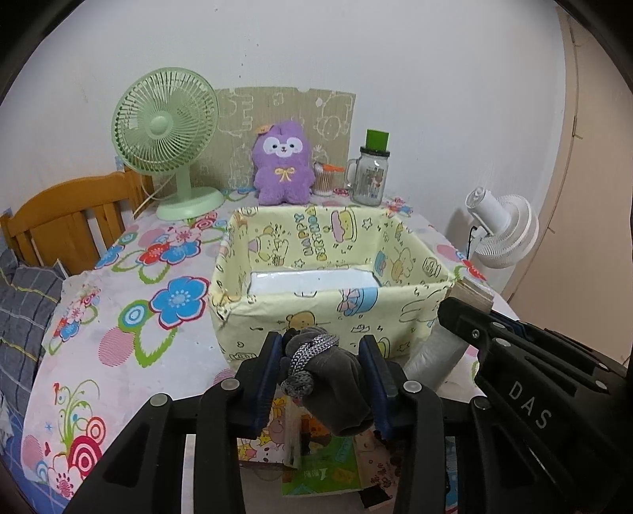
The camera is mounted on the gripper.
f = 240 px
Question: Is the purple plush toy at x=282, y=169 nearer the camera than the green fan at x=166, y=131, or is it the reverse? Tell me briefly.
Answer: It looks like the green fan is nearer.

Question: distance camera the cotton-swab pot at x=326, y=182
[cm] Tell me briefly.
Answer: Roughly 56.9 cm.

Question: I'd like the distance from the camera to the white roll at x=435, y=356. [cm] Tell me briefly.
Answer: Somewhere near 13.4 cm.

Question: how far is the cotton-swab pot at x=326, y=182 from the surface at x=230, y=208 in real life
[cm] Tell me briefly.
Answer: ~23.8 cm

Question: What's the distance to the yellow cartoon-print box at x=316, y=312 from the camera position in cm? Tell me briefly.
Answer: 15.7 cm from the camera.

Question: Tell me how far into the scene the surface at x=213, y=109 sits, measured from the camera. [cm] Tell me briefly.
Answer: Somewhere near 32.9 cm.

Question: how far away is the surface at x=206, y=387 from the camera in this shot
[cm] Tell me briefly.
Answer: It's roughly 18.8 cm from the lens.

